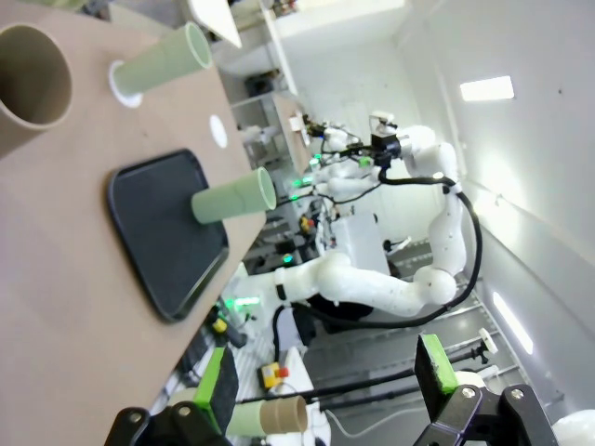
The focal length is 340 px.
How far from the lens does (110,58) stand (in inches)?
19.03

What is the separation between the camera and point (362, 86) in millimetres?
4821

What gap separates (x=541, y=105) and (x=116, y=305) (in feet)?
9.798

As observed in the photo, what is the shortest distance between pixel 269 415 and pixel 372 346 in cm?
362.5

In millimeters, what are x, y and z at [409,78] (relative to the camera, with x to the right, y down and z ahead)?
(1740, -2322, 4700)

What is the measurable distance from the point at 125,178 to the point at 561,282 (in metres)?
3.225

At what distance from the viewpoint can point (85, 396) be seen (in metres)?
0.296

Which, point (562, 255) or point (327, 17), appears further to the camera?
point (327, 17)

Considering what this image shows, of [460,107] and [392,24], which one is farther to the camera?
[392,24]

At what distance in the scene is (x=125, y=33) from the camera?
0.542 m

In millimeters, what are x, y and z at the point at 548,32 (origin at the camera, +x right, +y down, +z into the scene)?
(1813, -1421, 1645)

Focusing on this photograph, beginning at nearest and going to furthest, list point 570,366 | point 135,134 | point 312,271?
1. point 135,134
2. point 312,271
3. point 570,366

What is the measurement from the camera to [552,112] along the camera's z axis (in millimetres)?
1981

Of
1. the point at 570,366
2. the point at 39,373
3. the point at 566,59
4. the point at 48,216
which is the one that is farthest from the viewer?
the point at 570,366

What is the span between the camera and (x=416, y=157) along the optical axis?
3.413 ft

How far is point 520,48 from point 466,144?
5.674 ft

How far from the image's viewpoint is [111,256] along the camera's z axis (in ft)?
1.365

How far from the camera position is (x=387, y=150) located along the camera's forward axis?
96.3 cm

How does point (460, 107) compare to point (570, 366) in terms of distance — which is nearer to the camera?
point (570, 366)

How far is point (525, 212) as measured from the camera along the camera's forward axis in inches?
107.41

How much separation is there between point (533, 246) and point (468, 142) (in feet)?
5.082

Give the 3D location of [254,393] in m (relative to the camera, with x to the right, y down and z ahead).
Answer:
(-0.140, 0.543, 1.025)

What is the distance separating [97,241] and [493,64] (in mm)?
3424
